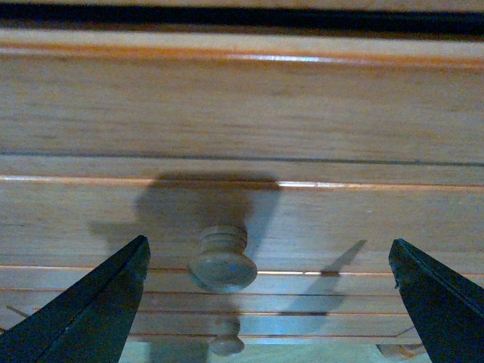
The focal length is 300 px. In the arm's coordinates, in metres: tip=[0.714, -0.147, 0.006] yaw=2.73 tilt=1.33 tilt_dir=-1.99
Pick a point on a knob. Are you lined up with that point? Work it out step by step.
Knob: at (222, 270)
Going straight down, the gripper lands at: (268, 249)
Offset right in the picture ≈ -0.015 m
Offset up in the picture ≈ -0.009 m
Picture right, in the arm's axes = (cos(yaw), sin(yaw)) = (cos(2.73), sin(2.73)) = (-0.916, 0.400)
Picture up, in the arm's axes = (-sin(yaw), cos(yaw)) = (-0.400, -0.916)
Move = offset right × picture right + offset up × picture up = -0.015 × (-0.916, 0.400) + (-0.009) × (-0.400, -0.916) = (0.017, 0.002) m
Target = tip + move = (0.714, -0.147) + (0.017, 0.002) = (0.731, -0.145) m
Distance to move = √(0.017² + 0.002²) = 0.017 m
Lined up (within 0.02 m)? 0.017 < 0.02, so yes
